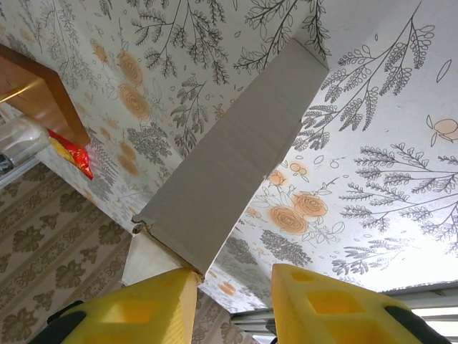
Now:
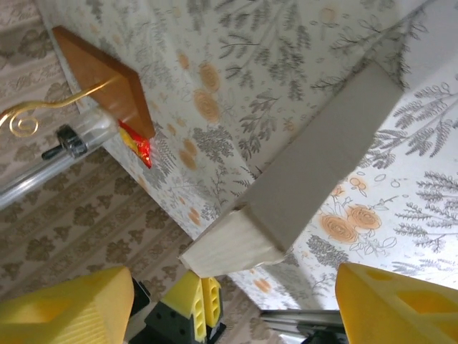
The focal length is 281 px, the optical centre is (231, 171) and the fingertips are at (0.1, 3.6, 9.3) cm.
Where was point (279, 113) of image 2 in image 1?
[208, 101]
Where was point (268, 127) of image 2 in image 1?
[199, 118]
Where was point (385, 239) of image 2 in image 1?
[333, 224]
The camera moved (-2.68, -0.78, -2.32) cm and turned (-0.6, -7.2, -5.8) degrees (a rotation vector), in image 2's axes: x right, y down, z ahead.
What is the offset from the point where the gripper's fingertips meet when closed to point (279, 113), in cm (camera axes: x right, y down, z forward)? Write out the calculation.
Match in image 1: (208, 101)
Lens distortion: small
With the camera's turn undone = (208, 101) rotated by (0.6, 7.2, 5.8) degrees = (251, 98)
Disparity in x = 251 - 279 = -28 px
Pixels from centre = 251 - 231 = 20 px
Depth = (focal length × move right - pixels from centre × move ahead) / disparity = (281 × (-2.68) - 20 × (-2.32)) / (-28) = (-753.08 - (-46.4)) / (-28) = -706.68 / (-28) = 25.2 cm
Right of the camera = (x - centre x) × depth / focal length = (279 - 231) × 25.2 / 281 = 4.3 cm
Down from the camera = (y - centre y) × depth / focal length = (113 - 171) × 25.2 / 281 = -5.2 cm
Offset = (right, down, depth) - fingertips = (4.3, -5.2, 25.2) - (0.1, 3.6, 9.3) = (4.2, -8.8, 15.9) cm
Between the fingers? no
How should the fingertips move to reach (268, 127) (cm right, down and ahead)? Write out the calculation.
Match in image 1: (199, 118)
Lens distortion: small
With the camera's turn undone = (199, 118) rotated by (0.6, 7.2, 5.8) degrees = (240, 114)
Disparity in x = 240 - 268 = -28 px
Pixels from centre = 240 - 231 = 9 px
Depth = (focal length × move right - pixels from centre × move ahead) / disparity = (281 × (-2.68) - 9 × (-2.32)) / (-28) = (-753.08 - (-20.88)) / (-28) = -732.2 / (-28) = 26.2 cm
Right of the camera = (x - centre x) × depth / focal length = (268 - 231) × 26.2 / 281 = 3.4 cm
Down from the camera = (y - centre y) × depth / focal length = (127 - 171) × 26.2 / 281 = -4.1 cm
Offset = (right, down, depth) - fingertips = (3.4, -4.1, 26.2) - (0.1, 3.6, 9.3) = (3.3, -7.7, 16.9) cm
Between the fingers? no
